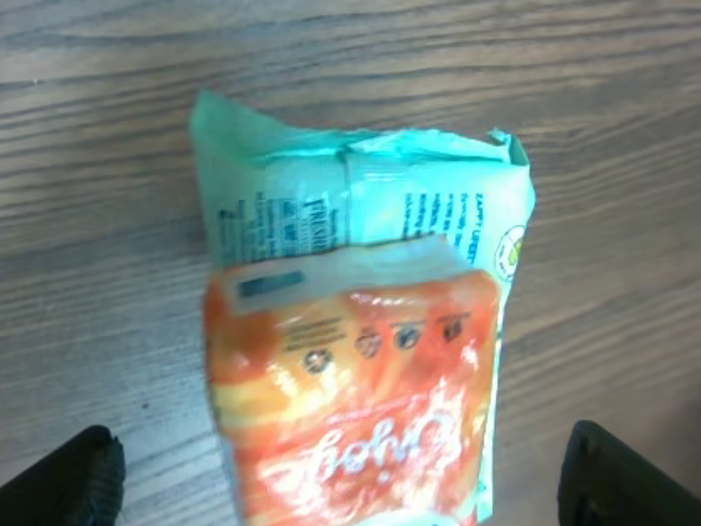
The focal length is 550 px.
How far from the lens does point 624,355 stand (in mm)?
302

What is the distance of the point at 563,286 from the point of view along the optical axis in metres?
0.274

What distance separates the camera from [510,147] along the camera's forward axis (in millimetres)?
123

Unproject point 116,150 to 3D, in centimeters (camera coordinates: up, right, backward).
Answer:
(4.2, -8.6, -19.7)

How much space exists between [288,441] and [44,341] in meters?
0.161

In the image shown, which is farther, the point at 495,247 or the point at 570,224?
the point at 570,224

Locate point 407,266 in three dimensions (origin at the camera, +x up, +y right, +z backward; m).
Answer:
(-0.001, 0.011, -0.105)

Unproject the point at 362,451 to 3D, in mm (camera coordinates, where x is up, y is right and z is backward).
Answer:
(-36, 2, -103)

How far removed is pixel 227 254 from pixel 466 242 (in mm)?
51

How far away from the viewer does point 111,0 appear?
18.0 cm

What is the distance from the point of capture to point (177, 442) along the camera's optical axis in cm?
24.7

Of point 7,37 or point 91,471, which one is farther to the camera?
point 7,37

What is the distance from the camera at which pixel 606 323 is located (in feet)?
0.951

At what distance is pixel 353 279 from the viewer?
101 millimetres

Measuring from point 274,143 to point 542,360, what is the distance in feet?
0.735

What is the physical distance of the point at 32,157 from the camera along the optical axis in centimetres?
19.0

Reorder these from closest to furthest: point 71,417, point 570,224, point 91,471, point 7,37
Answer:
point 91,471
point 7,37
point 71,417
point 570,224

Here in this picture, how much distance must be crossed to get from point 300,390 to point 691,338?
0.960 feet

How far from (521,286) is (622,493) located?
0.198m

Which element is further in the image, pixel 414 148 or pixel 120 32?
pixel 120 32

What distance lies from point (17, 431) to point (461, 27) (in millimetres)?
248

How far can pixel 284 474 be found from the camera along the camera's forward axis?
10.2 centimetres

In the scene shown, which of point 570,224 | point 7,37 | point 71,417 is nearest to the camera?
point 7,37
